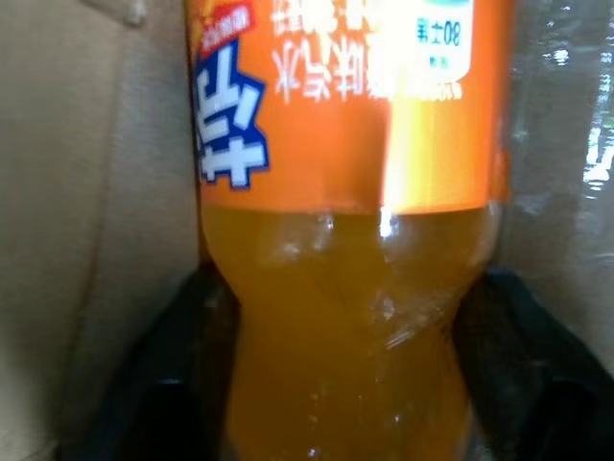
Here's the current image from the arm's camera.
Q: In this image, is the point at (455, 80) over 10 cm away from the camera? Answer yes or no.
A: No.
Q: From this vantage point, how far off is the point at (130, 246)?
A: Roughly 7.5 cm.
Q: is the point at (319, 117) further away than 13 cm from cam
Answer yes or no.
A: No.
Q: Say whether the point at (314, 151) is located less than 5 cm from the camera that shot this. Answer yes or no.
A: No.
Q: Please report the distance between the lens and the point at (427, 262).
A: Roughly 6.9 cm.
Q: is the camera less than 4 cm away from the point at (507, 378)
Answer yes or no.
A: No.
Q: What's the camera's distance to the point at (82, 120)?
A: Roughly 6.6 cm.
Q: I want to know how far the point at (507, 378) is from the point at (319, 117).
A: Roughly 5.8 cm.
